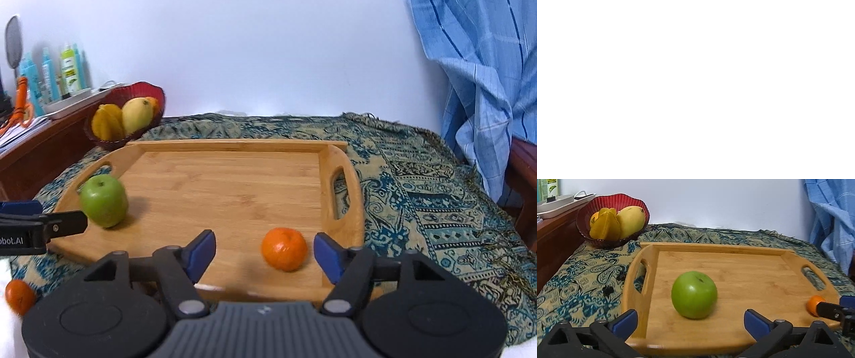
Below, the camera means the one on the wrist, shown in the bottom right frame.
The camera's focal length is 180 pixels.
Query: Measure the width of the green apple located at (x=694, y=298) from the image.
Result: 59 millimetres
